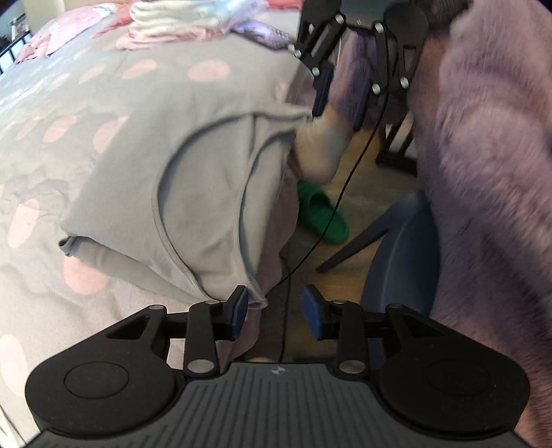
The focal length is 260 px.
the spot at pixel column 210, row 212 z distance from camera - 19.8 centimetres
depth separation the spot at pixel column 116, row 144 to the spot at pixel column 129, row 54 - 16.5 centimetres
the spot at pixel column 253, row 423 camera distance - 4.2 centimetres
